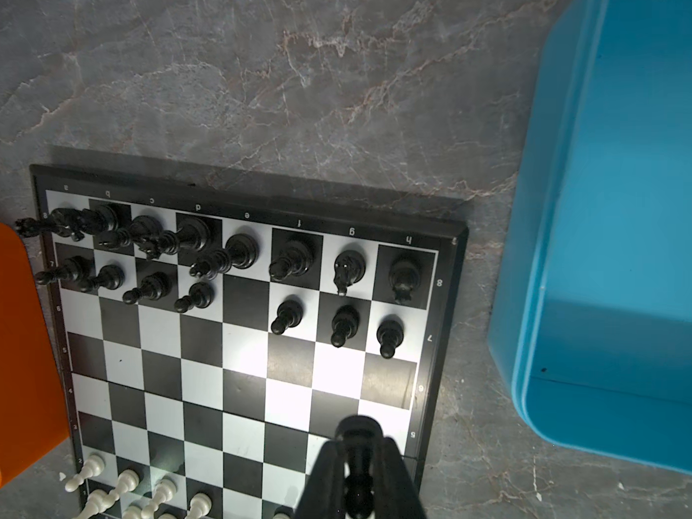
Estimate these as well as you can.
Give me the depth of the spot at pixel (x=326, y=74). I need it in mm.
186
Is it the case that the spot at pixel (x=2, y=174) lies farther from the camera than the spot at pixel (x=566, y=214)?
yes
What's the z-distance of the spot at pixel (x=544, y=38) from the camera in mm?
160
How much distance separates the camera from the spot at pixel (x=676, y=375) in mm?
175
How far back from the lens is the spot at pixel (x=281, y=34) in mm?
187
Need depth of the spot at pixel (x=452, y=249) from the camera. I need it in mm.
175
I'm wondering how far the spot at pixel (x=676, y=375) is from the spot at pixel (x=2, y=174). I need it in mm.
454
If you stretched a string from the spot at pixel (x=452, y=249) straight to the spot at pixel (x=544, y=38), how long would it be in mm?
105
